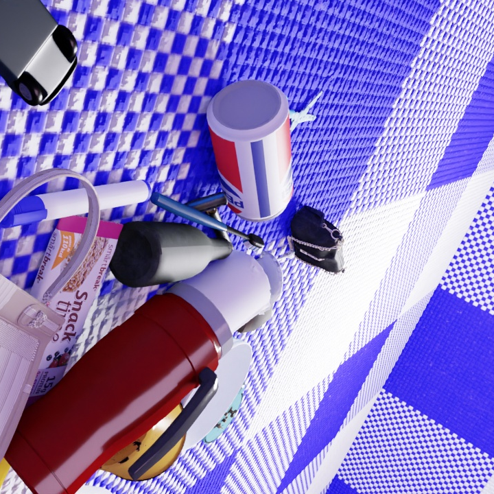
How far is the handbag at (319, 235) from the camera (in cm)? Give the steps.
Edge pixels: (303, 205), (342, 271)
Real size parallel to the image plane ≈ 10.4 cm
Apparent size = √((342 - 303)² + (271 - 205)²) = 77 px
Focal length ≈ 630 px
Depth = focal length · real size / apparent size = 630 · 10.4 / 77 = 85.1 cm
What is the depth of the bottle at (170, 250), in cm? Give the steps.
Edge pixels: (113, 252), (230, 252)
Real size parallel to the image plane ≈ 10.9 cm
Apparent size = 230 - 113 = 117 px
Depth = focal length · real size / apparent size = 630 · 10.9 / 117 = 58.7 cm
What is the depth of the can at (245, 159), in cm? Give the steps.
Edge pixels: (244, 80), (260, 221)
Real size parallel to the image plane ≈ 13.1 cm
Apparent size = √((260 - 244)² + (221 - 80)²) = 142 px
Depth = focal length · real size / apparent size = 630 · 13.1 / 142 = 58.1 cm
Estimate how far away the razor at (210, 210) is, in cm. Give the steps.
Edge pixels: (220, 192), (220, 238)
Real size parallel to the image plane ≈ 4.9 cm
Apparent size = 238 - 192 = 46 px
Depth = focal length · real size / apparent size = 630 · 4.9 / 46 = 67.1 cm
